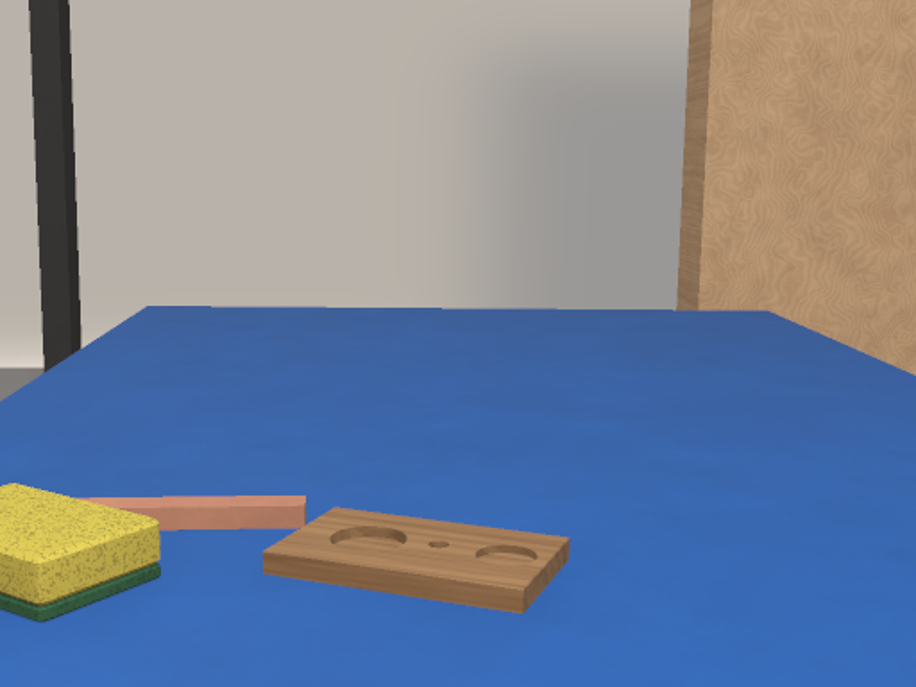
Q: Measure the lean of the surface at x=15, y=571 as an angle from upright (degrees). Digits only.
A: 0
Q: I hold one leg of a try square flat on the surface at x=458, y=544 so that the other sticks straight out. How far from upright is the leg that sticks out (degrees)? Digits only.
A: 0
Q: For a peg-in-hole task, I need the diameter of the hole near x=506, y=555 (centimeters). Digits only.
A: 2.6
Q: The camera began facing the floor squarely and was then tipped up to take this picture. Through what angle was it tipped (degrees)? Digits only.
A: 81
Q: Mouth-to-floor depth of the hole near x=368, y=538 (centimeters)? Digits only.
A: 0.5
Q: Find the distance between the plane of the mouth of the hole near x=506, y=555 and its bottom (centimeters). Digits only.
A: 0.3
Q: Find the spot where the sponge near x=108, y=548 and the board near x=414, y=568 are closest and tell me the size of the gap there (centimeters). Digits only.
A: 4.2
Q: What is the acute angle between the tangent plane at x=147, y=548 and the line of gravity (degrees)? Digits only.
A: 0
